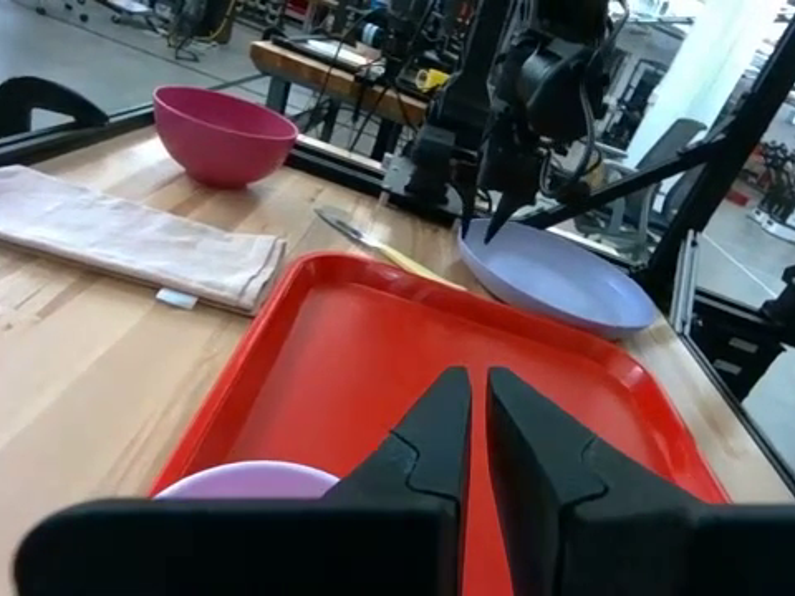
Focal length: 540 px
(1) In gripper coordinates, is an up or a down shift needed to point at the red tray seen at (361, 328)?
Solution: You'd move down.
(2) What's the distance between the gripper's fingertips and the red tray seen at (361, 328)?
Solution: It measures 34.1 cm.
